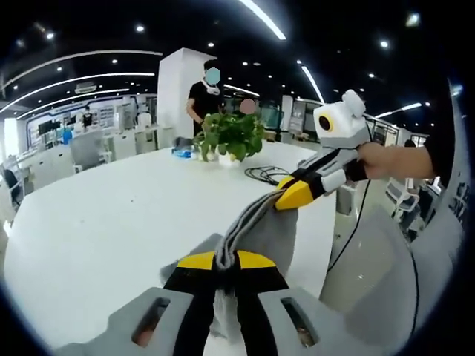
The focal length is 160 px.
If the two objects were actually the same size, which would look smaller in the image, the potted plant or the white pillar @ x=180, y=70?
The white pillar.

A curtain is raised over the photo from its bottom edge. Which of the white pillar or the potted plant gets covered first?
The potted plant.

Suppose you tipped the photo onto its side so its top edge faced right. Which of the white pillar or the potted plant would sit nearer the left edge?
The potted plant.

Would the potted plant need a longer hook than the white pillar to pull it in to the camera?
No.

